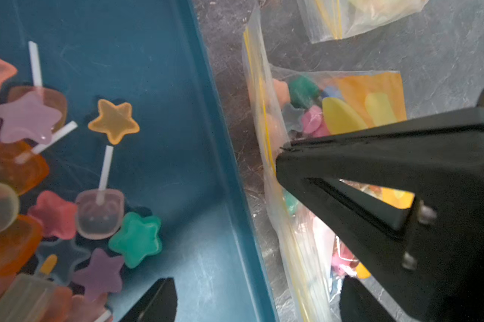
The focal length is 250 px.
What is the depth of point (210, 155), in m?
0.164
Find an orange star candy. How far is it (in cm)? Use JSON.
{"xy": [116, 123], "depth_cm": 13.9}
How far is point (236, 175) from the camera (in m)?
0.165
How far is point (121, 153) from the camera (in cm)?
13.9
